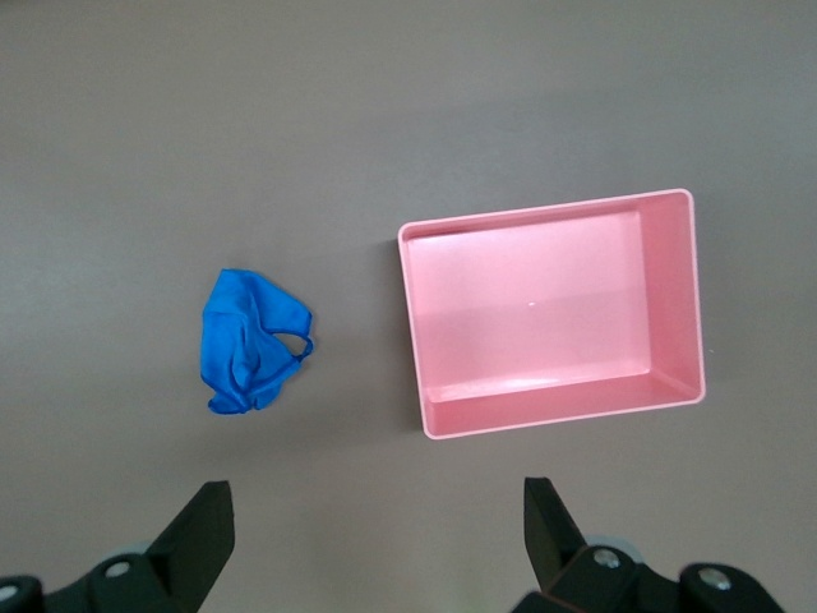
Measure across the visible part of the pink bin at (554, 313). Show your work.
Real span ≈ 33.4 cm
Opposite edges: (411, 332), (697, 296)
Span in the image = √((697 − 411)² + (332 − 296)²) = 288 px
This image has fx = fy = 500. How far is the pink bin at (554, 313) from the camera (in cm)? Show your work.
Distance = focal length × real span ÷ span in the image = 500 × 33.4 ÷ 288 = 58.0 cm
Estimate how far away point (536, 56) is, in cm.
59.9
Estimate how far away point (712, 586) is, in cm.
9.3
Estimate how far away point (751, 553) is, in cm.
67.8
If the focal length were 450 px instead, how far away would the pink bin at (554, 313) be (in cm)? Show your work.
Distance = focal length × real span ÷ span in the image = 450 × 33.4 ÷ 288 = 52.2 cm
